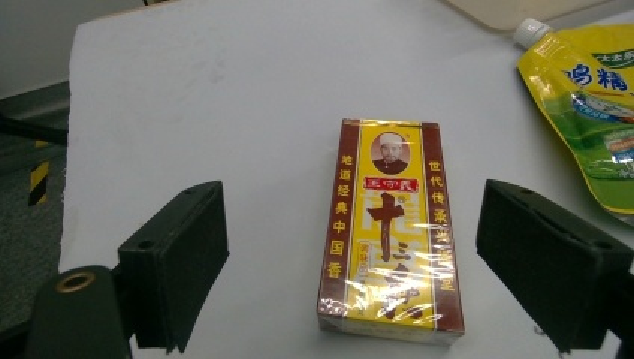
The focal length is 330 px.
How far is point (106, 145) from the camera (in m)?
0.24
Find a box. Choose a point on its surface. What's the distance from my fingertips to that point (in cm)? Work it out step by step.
Where the fingertips would meet: at (345, 201), depth ≈ 11.4 cm
Box: at (388, 287), depth ≈ 13.7 cm
Ahead = object depth - fingertip depth = 13.7 - 11.4 = 2.3 cm
Right of the fingertips ≈ 2.0 cm
Down from the fingertips ≈ 3.8 cm
Straight-line distance = √(ahead² + right² + down²) = √(2.3² + 2.0² + 3.8²) = 4.9 cm
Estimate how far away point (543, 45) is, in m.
0.26
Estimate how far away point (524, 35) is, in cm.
27.0
